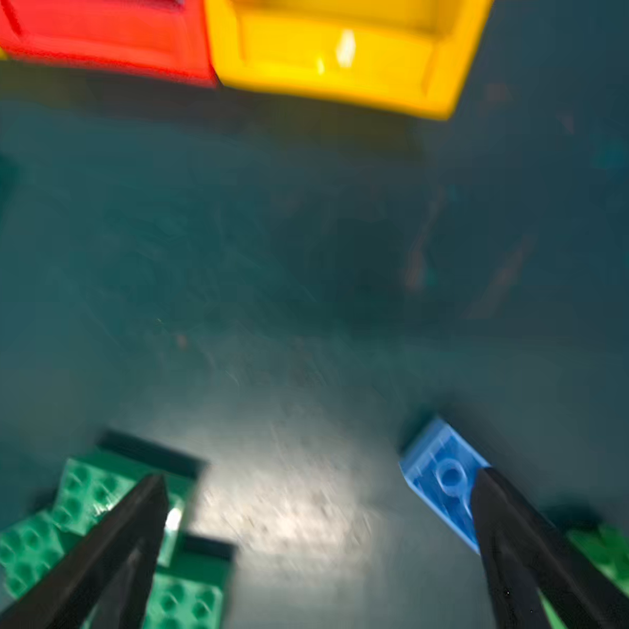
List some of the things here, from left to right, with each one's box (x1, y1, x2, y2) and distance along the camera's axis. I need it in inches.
green toy brick: [52, 450, 194, 566], 7.2 in
green toy brick: [144, 552, 230, 629], 6.9 in
yellow plastic bin: [205, 0, 492, 119], 6.3 in
blue toy brick: [400, 418, 489, 553], 6.6 in

